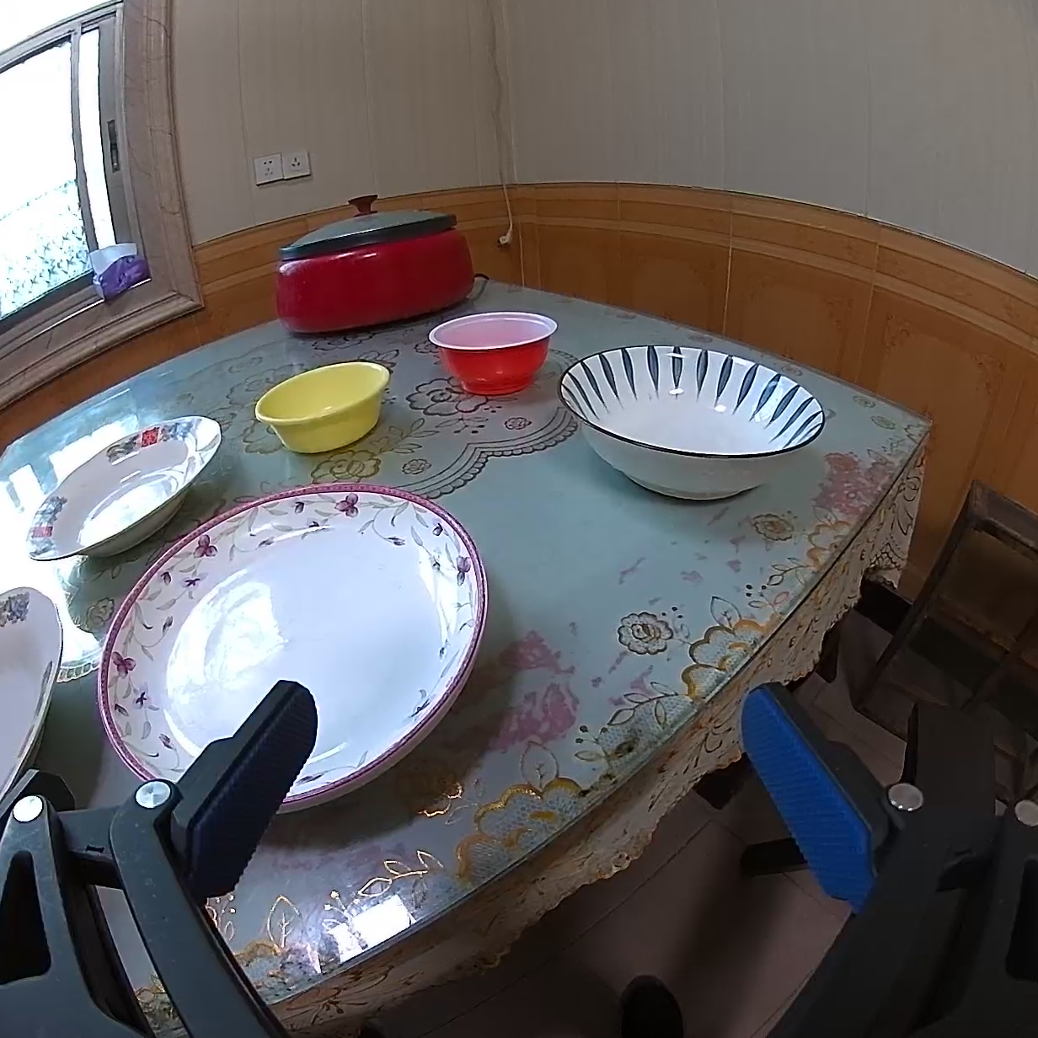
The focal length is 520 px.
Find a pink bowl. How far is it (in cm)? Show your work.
Position in the image: (494, 351)
Opposite edges: (440, 353), (546, 353)
Apparent span = 546 − 440 = 106 px
True span ≈ 9.3 cm
Distance = focal length × true span / apparent span = 520 × 9.3 / 106 = 45.6 cm
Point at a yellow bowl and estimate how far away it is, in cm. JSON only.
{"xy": [350, 385], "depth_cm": 43.9}
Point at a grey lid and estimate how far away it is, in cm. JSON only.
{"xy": [363, 229], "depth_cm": 61.7}
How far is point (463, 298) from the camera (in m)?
0.782
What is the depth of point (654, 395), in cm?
39.2
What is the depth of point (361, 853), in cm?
16.1
